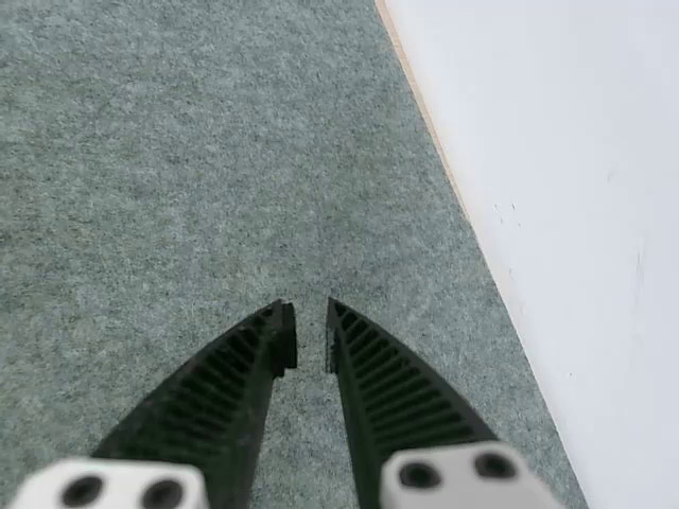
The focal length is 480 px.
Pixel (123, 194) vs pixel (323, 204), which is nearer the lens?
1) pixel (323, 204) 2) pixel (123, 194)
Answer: 2
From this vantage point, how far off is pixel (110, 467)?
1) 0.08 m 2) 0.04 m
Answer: 1
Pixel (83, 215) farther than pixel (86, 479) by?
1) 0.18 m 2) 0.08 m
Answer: 1
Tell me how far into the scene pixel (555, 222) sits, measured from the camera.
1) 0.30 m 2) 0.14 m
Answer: 1
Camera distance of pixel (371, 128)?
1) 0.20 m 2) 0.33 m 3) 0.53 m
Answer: 2
